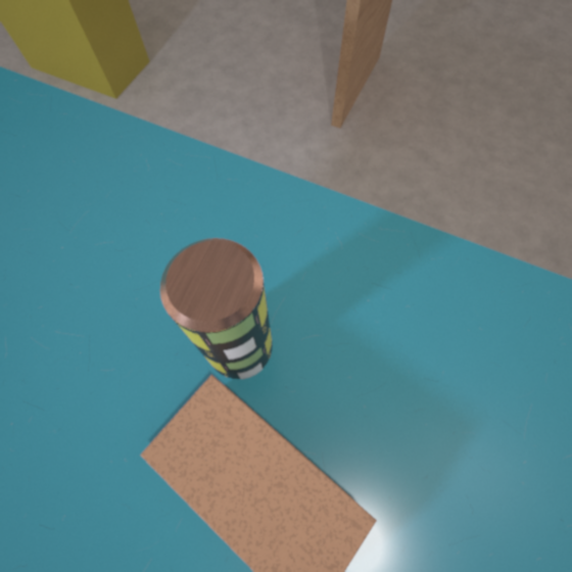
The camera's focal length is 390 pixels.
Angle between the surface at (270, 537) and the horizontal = 0°
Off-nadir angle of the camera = 24°
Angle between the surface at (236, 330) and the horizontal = 89°
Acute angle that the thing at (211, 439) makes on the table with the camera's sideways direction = 39°
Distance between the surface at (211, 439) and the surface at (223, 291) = 10.9 centimetres
